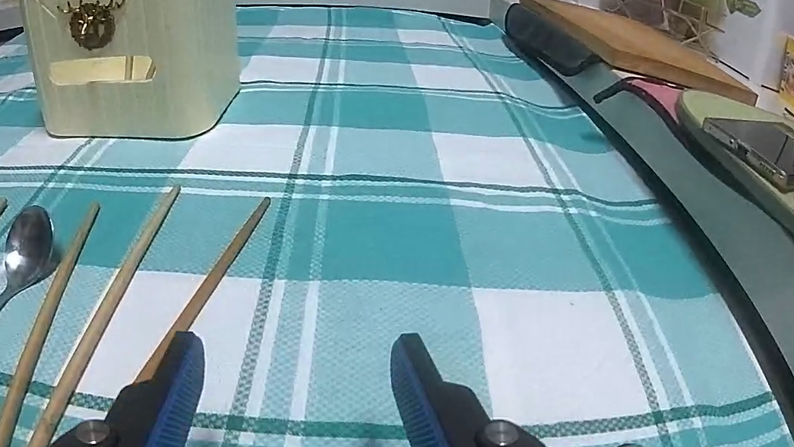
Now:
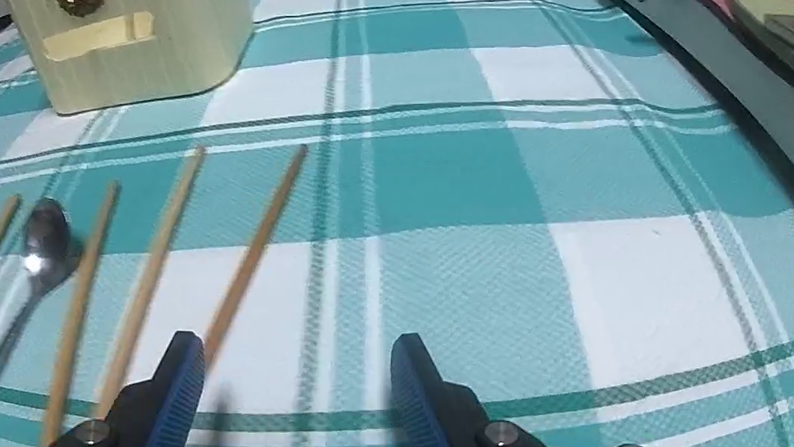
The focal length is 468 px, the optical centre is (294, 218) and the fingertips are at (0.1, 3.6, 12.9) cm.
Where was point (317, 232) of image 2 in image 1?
[268, 271]
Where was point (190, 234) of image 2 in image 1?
[157, 258]
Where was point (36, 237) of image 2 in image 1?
[19, 239]
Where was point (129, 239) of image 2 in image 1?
[102, 254]
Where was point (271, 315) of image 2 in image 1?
[219, 333]
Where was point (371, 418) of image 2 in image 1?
[294, 426]
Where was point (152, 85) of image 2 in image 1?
[140, 124]
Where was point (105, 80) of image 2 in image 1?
[99, 112]
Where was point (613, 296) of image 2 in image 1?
[522, 352]
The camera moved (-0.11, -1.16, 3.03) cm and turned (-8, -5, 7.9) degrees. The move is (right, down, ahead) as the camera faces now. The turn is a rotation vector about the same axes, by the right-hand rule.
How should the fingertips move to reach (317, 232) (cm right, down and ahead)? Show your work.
Same point in image 1: (268, 271)
Lens distortion: small
Without the rotation = (268, 271) rotated by (8, 5, -7.9) degrees = (312, 206)
Disparity in y = 206 − 232 = -26 px
Pixels from centre = 206 − 218 = -12 px
Depth = (focal length × move down − pixels from centre × move ahead) / disparity = (468 × (-1.16) − (-12) × 3.03) / (-26) = (-542.88 − (-36.36)) / (-26) = -506.52 / (-26) = 19.5 cm
Right of the camera = (x − centre x) × depth / focal length = (317 − 294) × 19.5 / 468 = 1.0 cm
Down from the camera = (y − centre y) × depth / focal length = (232 − 218) × 19.5 / 468 = 0.6 cm
Offset = (right, down, depth) − fingertips = (1.0, 0.6, 19.5) − (0.1, 3.6, 12.9) = (0.9, -3.0, 6.6) cm
Would the fingertips close on that exact spot? no
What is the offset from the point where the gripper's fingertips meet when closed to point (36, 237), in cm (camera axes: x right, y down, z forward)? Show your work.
Same point in image 1: (19, 239)
Lens distortion: too large to triangulate
Estimated depth ≈ 19.9 cm
Right of the camera ≈ -12.3 cm
Down from the camera ≈ 0.9 cm
Offset = (right, down, depth) − fingertips = (-12.3, 0.9, 19.9) − (0.1, 3.6, 12.9) = (-12.4, -2.7, 7.0) cm
Would the fingertips close on that exact spot? no
